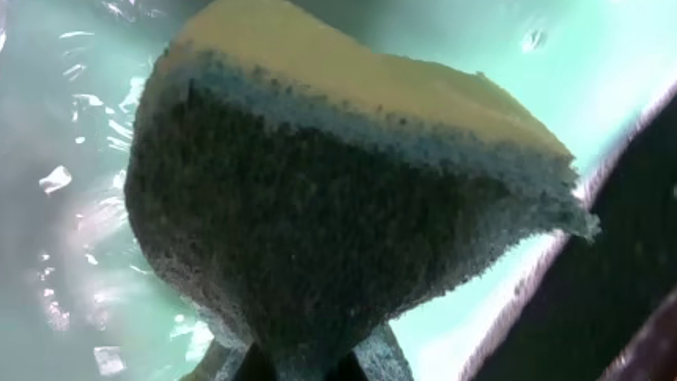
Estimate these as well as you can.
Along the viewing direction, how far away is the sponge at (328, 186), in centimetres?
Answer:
7.6 centimetres
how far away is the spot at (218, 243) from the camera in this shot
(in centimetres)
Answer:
8.0 centimetres
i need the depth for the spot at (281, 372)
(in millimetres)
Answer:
83 millimetres
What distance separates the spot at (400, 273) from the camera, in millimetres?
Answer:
81 millimetres
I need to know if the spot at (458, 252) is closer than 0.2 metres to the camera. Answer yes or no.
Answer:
yes
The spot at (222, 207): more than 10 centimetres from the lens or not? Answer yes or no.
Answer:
no
